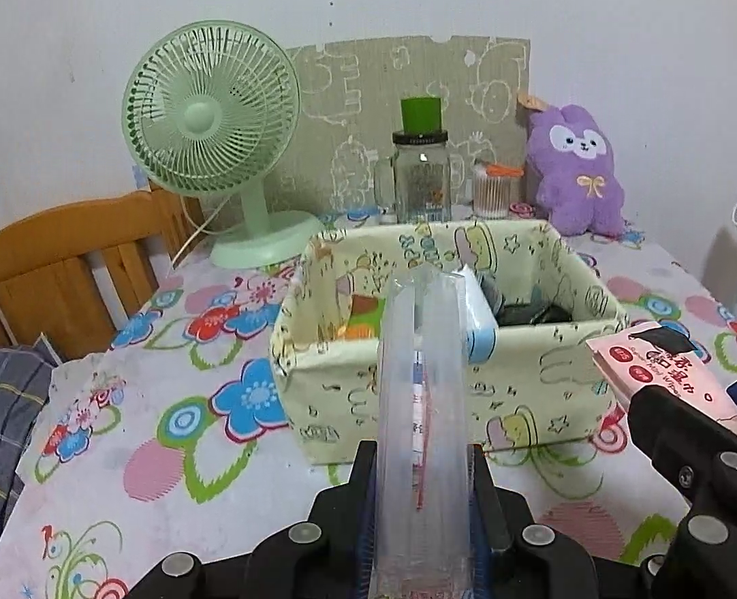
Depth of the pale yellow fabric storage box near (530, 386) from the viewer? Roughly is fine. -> 9 inches.
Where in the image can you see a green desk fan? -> (208, 129)
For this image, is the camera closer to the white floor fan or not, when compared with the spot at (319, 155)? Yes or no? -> Not in frame.
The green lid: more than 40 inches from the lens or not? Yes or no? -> No.
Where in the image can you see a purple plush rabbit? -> (579, 170)
